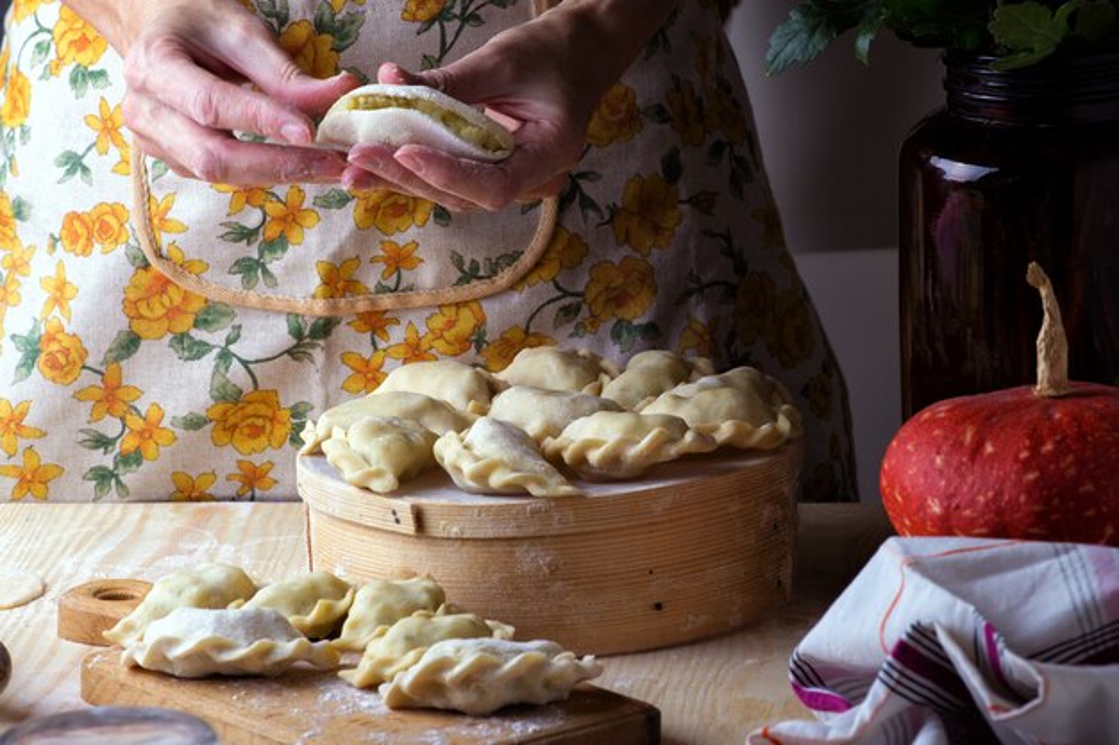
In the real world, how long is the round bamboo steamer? Around 0.24 meters.
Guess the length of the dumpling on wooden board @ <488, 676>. Around 0.10 meters.
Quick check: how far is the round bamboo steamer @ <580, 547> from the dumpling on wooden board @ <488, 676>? Around 0.14 meters.
